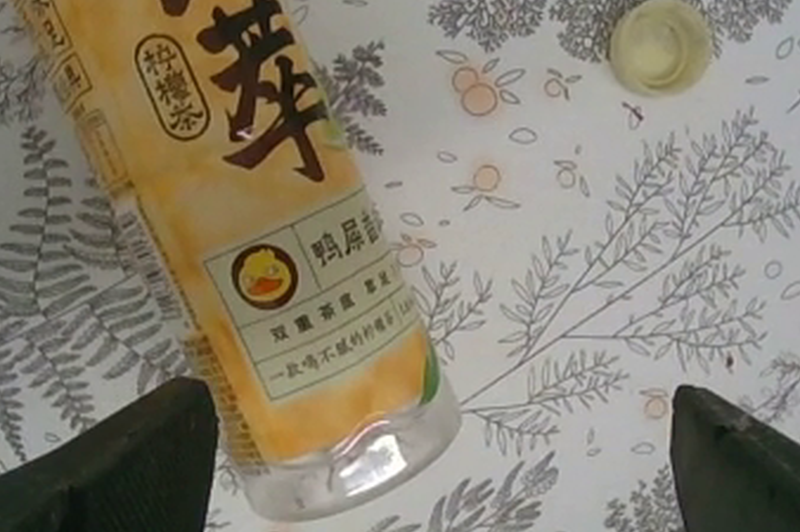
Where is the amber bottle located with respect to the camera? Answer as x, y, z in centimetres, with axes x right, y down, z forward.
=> (-4.9, -3.7, 20.9)
